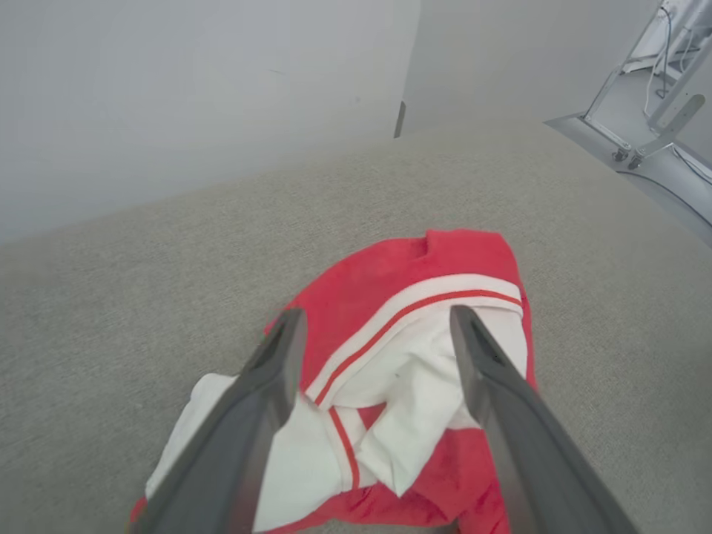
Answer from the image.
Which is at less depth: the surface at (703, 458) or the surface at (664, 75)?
the surface at (703, 458)

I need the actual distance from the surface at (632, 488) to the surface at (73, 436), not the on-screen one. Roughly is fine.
0.38 m

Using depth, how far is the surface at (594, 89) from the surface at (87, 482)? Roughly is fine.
1.52 m

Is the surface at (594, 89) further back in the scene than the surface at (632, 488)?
yes

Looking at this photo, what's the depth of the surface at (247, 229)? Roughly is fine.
0.34 m

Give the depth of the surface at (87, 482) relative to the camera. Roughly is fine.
0.21 m

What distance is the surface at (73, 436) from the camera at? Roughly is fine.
0.22 m

